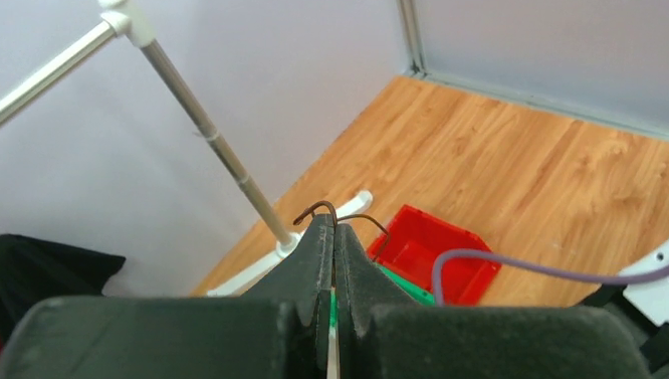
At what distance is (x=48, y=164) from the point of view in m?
0.598

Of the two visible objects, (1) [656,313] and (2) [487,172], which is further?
(2) [487,172]

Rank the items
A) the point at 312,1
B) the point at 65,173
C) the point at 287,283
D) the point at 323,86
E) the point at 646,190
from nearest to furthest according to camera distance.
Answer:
the point at 287,283, the point at 65,173, the point at 646,190, the point at 312,1, the point at 323,86

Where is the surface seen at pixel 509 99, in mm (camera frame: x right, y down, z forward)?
(408, -211, 998)

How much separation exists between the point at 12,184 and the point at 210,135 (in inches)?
10.88

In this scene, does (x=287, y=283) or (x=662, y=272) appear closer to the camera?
(x=287, y=283)

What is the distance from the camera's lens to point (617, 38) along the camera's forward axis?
2.553ft

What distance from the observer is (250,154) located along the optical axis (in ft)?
2.829

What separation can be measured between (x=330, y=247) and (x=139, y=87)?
2.083 ft

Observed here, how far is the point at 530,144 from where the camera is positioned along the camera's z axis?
85.7 centimetres

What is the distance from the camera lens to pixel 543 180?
79.6 cm

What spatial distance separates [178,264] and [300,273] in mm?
796

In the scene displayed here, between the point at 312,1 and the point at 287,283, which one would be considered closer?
the point at 287,283

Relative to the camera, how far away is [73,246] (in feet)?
2.111

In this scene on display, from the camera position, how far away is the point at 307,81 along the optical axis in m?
0.902

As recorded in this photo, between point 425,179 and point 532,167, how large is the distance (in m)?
0.203

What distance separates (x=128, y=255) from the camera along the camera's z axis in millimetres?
742

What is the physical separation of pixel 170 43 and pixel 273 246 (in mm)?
430

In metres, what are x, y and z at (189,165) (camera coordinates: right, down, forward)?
(-0.257, -0.043, 0.767)

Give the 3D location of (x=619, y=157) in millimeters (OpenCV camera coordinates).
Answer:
(518, -59, 779)

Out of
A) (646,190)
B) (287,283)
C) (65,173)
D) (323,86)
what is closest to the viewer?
(287,283)

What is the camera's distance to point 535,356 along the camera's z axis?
0.032 metres

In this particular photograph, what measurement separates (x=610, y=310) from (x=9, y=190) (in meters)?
0.706
